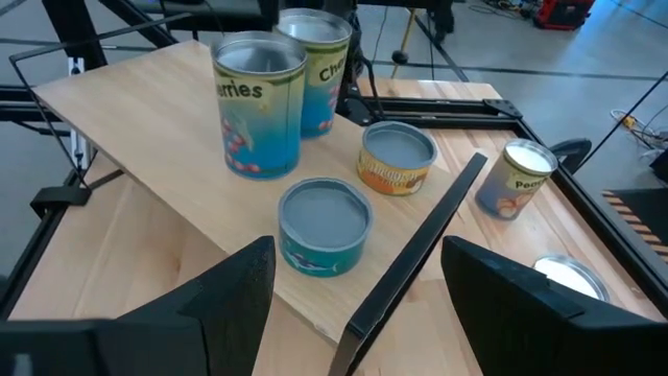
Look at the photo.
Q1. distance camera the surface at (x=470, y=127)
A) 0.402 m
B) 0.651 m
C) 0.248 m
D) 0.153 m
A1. B) 0.651 m

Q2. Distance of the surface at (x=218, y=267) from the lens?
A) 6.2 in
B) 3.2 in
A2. B) 3.2 in

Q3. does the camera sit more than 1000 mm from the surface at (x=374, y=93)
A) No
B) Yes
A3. A) No

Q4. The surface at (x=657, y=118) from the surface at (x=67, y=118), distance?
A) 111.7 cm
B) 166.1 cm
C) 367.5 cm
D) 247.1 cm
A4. C) 367.5 cm

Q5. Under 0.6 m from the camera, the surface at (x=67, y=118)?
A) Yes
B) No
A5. A) Yes

